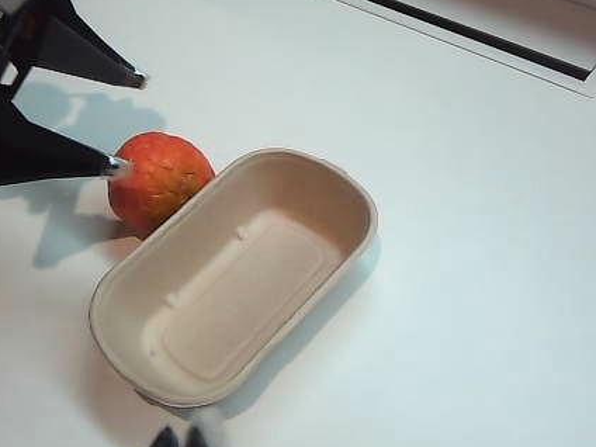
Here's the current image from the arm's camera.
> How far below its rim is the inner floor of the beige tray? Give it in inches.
1.8
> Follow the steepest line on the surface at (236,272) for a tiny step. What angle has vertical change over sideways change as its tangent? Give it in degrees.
1
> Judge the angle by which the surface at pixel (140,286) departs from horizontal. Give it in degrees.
75
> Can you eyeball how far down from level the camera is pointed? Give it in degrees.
54
